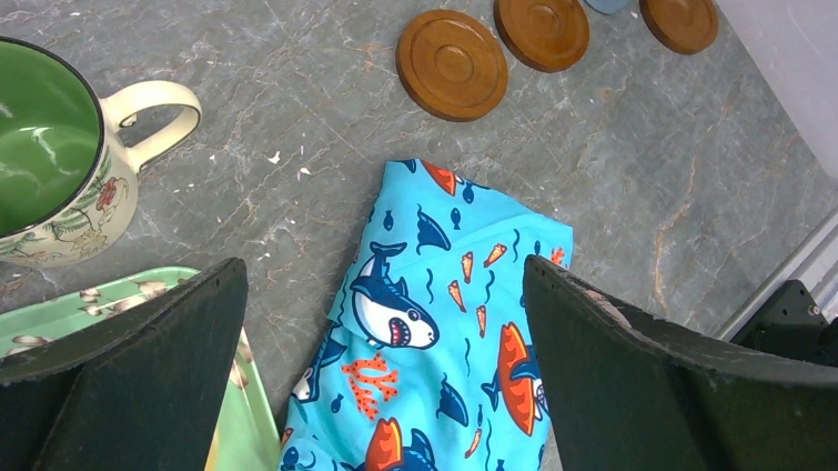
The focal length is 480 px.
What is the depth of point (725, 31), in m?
0.60
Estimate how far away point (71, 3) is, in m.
0.35
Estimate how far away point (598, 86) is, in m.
0.50
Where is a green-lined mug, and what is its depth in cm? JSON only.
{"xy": [26, 168], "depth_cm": 31.2}
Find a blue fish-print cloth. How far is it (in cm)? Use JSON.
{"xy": [417, 398], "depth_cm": 33.4}
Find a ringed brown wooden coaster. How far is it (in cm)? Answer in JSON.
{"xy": [451, 57], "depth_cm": 44.3}
